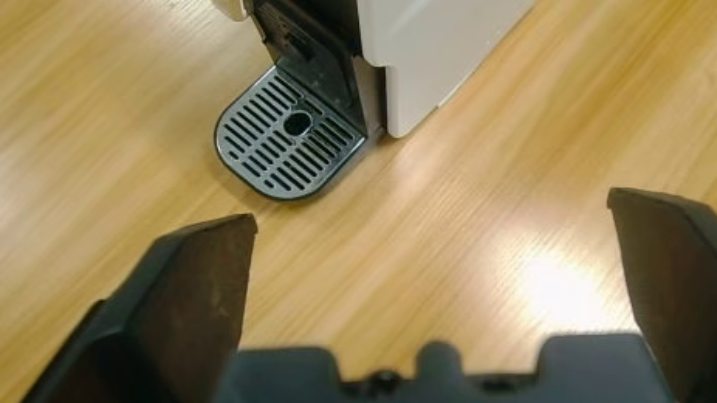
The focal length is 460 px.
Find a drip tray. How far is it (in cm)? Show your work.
Location: (282, 141)
Edges: (236, 102), (329, 178)
Apparent size = √((329 − 236)² + (178 − 102)²) = 120 px
Real size ≈ 8.3 cm
Distance from the camera = focal length × real size ÷ apparent size = 460 × 8.3 ÷ 120 = 31.8 cm
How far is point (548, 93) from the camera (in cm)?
36.3
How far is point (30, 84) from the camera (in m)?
0.327
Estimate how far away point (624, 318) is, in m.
0.327
